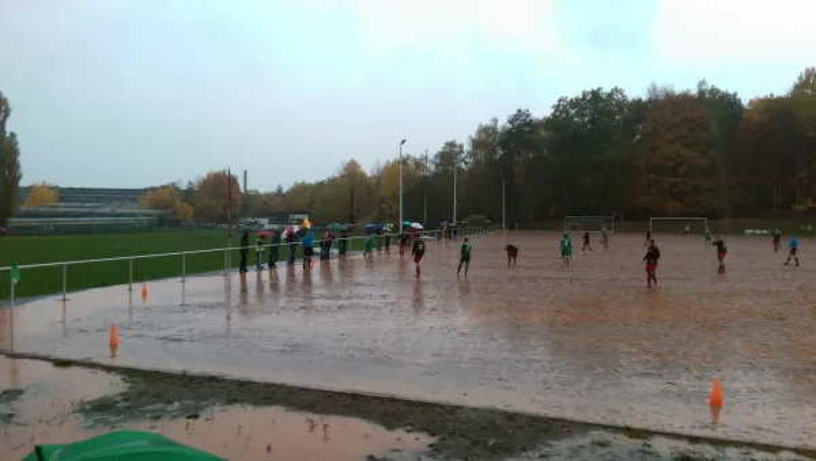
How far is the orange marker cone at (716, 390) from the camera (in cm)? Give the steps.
Opposite edges: (715, 378), (715, 406)
Actual size ~ 28.2 cm
Size in pixels = 406 - 378 = 28 px
Focal length ~ 650 px
Depth = focal length * actual size / size in pixels = 650 * 28.2 / 28 = 654.6 cm
